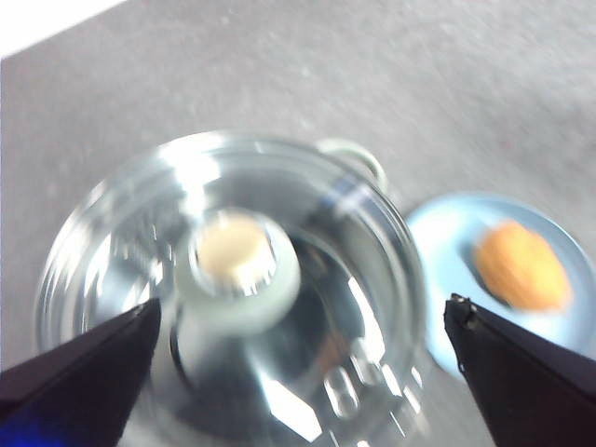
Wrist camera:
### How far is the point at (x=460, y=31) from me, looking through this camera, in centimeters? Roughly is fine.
~61 cm.

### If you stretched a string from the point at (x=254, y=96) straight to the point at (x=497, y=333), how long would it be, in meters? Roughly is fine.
~0.49 m.

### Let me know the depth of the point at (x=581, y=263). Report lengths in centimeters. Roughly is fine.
~42 cm.

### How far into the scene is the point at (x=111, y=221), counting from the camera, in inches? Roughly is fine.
~11 in.

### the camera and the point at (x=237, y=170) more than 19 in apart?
No.

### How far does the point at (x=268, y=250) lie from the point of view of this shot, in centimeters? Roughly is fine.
~23 cm.

